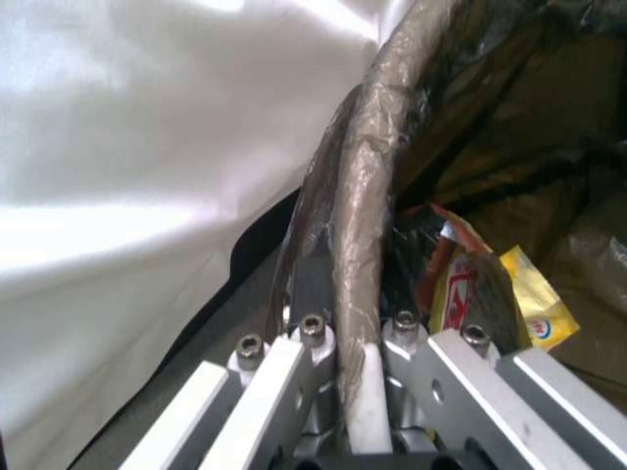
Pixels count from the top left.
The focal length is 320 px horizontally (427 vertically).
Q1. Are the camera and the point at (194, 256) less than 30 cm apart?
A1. yes

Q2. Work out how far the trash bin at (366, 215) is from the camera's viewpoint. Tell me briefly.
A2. It's about 10.8 cm away.

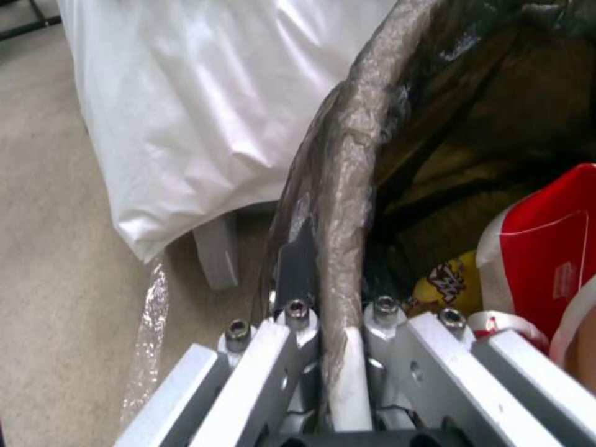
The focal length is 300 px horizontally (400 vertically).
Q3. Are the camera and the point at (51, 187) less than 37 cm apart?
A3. no

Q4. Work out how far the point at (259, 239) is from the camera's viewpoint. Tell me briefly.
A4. It's about 62.6 cm away.

